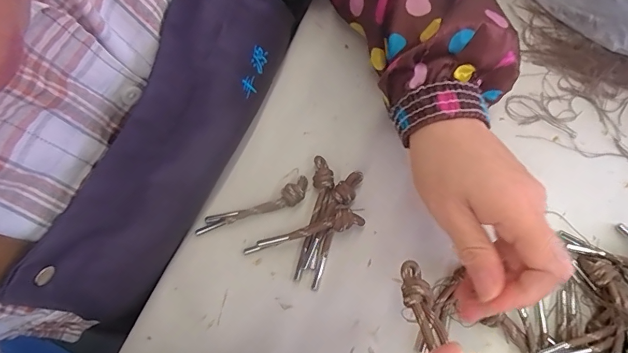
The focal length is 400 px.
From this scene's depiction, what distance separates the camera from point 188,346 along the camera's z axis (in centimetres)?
28.1

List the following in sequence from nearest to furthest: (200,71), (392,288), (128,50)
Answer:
1. (128,50)
2. (200,71)
3. (392,288)

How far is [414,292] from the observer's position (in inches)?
8.92

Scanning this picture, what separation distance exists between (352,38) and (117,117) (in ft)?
0.665

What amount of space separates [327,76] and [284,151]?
0.076 m

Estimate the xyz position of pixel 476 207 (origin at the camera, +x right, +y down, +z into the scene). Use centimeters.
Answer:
(8.9, 1.7, 22.1)

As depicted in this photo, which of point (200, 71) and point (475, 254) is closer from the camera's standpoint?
point (475, 254)

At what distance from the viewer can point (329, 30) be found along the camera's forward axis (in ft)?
1.161

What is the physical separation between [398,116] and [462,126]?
0.138ft

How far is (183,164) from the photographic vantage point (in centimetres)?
27.4

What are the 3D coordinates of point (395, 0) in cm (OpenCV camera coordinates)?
(5.5, -11.9, 27.2)

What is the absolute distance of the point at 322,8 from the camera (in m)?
0.356

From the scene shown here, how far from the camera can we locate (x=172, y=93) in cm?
24.7

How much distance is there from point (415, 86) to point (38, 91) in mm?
203

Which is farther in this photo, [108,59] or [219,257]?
[219,257]

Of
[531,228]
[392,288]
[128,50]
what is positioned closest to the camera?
[531,228]

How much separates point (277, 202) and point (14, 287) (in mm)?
163

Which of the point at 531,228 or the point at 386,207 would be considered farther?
the point at 386,207

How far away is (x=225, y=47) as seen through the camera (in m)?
0.277

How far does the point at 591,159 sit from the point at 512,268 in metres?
0.157

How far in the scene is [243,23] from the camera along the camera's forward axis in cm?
28.2

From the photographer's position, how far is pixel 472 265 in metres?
0.222

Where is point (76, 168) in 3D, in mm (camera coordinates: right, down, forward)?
(-137, -4, 233)
